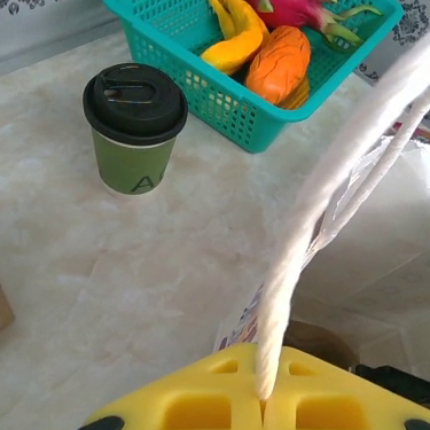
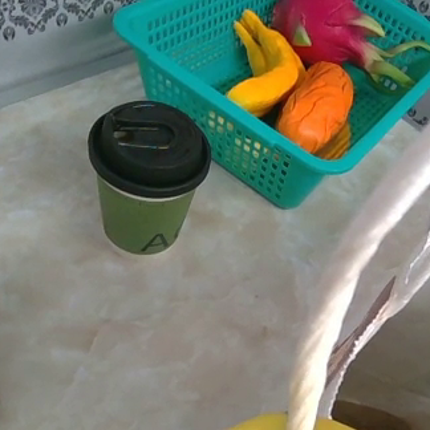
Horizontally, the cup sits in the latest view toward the left.
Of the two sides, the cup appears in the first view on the left.
